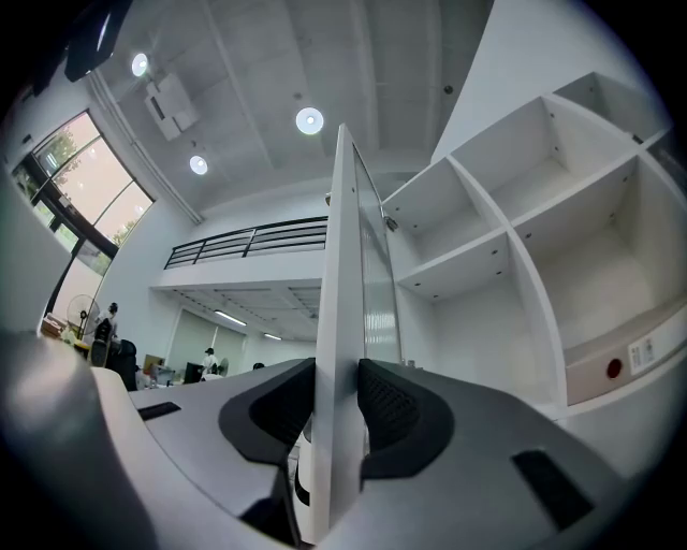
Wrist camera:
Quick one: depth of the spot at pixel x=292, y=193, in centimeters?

About 349.4 cm

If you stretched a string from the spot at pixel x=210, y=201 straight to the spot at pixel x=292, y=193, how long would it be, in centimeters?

About 287.9 cm

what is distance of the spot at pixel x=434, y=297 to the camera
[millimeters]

About 474 mm

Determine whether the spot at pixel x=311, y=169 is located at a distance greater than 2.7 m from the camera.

Yep

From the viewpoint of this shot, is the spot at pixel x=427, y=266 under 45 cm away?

Yep

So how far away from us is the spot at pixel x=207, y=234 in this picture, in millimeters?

About 3428 mm

